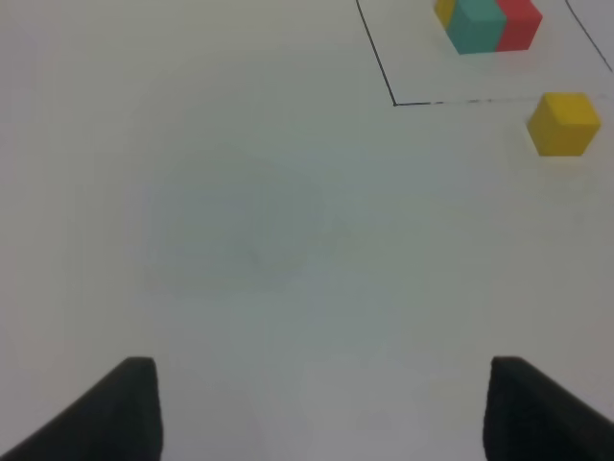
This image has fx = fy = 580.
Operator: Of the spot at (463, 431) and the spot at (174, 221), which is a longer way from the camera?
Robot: spot at (174, 221)
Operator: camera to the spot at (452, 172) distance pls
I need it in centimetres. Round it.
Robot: 49
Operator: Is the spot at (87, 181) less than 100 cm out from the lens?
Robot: Yes
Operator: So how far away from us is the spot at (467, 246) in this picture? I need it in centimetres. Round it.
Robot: 44
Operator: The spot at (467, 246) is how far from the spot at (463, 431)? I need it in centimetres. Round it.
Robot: 14
